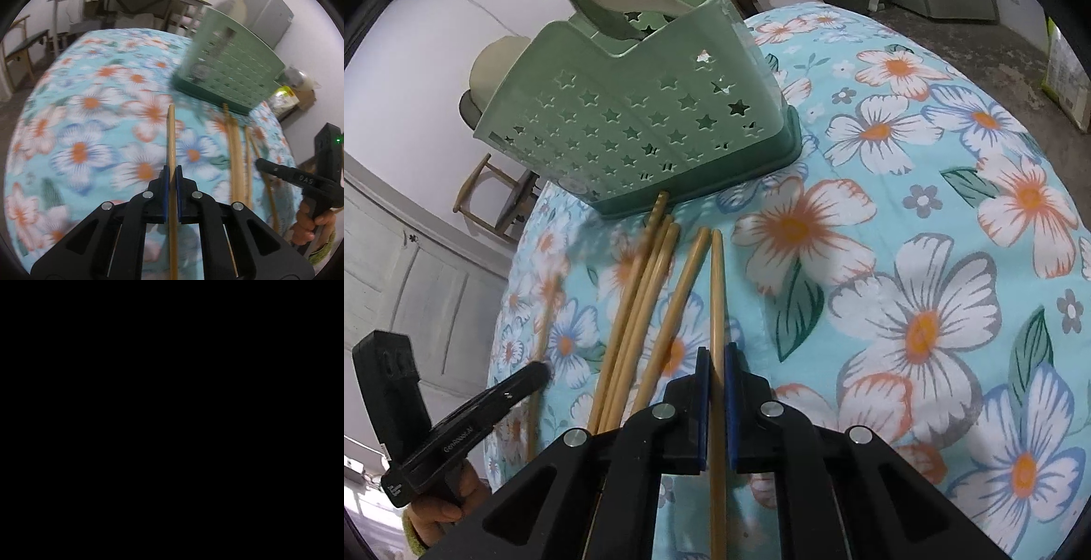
> What's the range from the camera to the loose chopsticks at column 235, row 163?
[a] 9 centimeters [b] 6 centimeters [c] 16 centimeters [d] 3 centimeters
c
> depth check: the spot at pixel column 180, row 175 vs the wooden chopstick at column 171, row 133, which is farther
[a] the spot at pixel column 180, row 175 [b] the wooden chopstick at column 171, row 133
b
> Which lies at a shorter distance from the camera: the spot at pixel column 186, row 234 or the spot at pixel column 233, row 125?
[a] the spot at pixel column 186, row 234 [b] the spot at pixel column 233, row 125
a
